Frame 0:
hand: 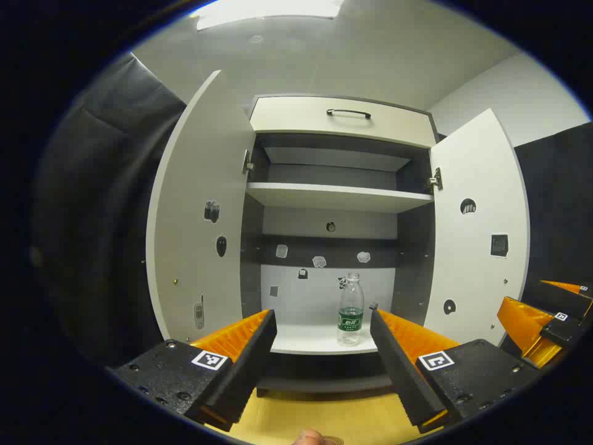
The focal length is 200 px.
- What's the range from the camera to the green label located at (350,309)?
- 15.9 in
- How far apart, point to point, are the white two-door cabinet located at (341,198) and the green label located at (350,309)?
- 12.5 in
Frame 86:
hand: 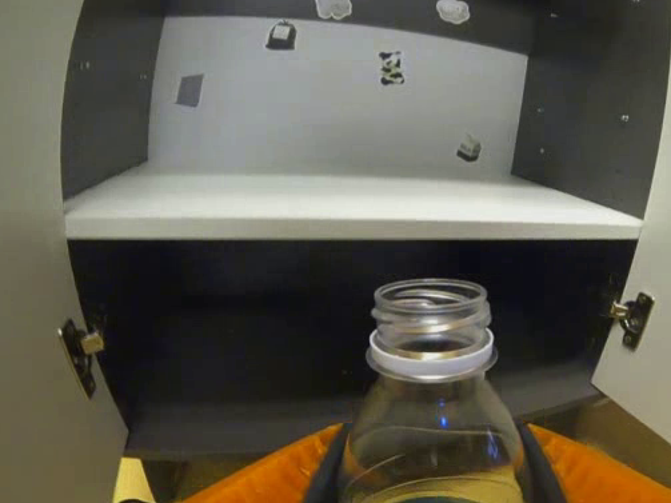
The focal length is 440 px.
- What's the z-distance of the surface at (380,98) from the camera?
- 19.6 in
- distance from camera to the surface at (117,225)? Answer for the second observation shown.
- 9.2 in
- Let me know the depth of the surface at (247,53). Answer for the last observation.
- 18.0 in
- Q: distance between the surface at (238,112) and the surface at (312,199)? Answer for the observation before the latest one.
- 12.9 in
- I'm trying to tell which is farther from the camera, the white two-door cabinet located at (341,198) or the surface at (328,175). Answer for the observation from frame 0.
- the surface at (328,175)
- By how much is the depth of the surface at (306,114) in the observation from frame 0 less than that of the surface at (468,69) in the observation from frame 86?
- 2.5 in
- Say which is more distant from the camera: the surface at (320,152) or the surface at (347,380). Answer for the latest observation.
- the surface at (320,152)
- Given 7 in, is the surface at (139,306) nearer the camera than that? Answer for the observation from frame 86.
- no
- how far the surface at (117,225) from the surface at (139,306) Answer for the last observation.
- 7.7 in
